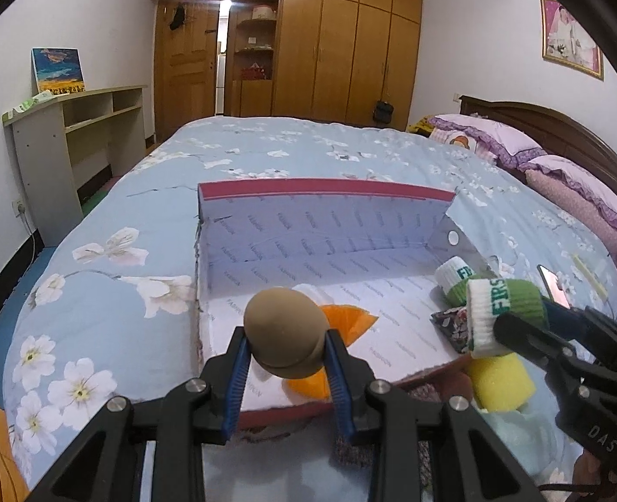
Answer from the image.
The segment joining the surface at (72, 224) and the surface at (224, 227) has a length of 127.5 centimetres.
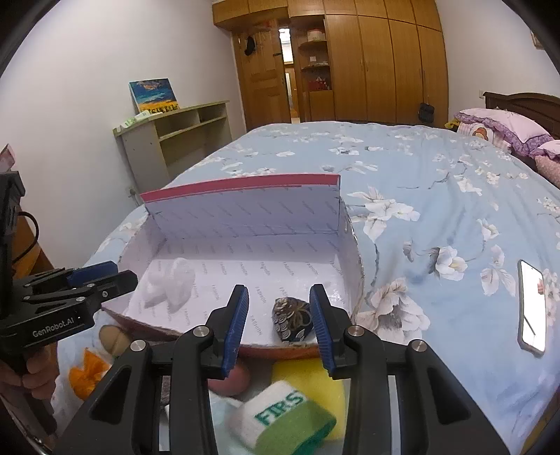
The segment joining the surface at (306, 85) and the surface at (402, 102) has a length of 139.4 centimetres.
